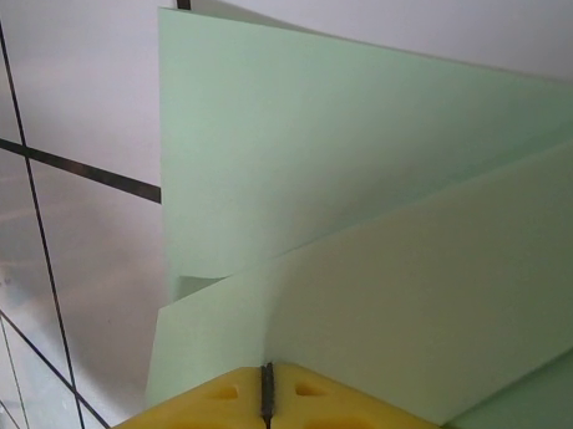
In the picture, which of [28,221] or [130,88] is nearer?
[130,88]

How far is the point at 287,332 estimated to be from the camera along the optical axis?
0.088 meters

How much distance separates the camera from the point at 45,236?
0.171 metres

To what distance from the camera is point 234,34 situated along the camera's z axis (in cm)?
7.8

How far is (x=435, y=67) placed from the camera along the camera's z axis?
2.26 inches

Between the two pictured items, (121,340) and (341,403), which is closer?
(341,403)

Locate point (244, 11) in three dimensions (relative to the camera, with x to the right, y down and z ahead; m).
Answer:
(-0.006, -0.031, 0.076)

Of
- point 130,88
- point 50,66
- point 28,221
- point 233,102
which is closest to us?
point 233,102

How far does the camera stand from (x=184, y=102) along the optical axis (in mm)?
93

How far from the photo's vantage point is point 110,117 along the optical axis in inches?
4.50

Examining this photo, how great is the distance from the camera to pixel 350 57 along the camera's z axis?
0.213 feet

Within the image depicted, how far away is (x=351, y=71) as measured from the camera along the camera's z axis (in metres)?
0.065

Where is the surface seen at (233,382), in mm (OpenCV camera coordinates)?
(-9, 28, 82)

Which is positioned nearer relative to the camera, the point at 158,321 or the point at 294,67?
the point at 294,67

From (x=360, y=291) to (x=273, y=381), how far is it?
22mm

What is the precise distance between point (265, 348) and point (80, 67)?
82 millimetres

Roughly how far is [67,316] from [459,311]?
0.156m

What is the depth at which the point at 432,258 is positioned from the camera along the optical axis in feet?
0.210

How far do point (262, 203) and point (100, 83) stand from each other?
0.187 ft

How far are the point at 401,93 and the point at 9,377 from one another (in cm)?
31.5

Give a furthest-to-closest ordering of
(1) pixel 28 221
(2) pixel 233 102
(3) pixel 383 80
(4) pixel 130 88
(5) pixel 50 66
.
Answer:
(1) pixel 28 221, (5) pixel 50 66, (4) pixel 130 88, (2) pixel 233 102, (3) pixel 383 80

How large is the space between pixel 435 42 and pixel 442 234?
0.023 metres

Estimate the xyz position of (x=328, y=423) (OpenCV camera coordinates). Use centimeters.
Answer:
(0.6, 3.0, 7.1)
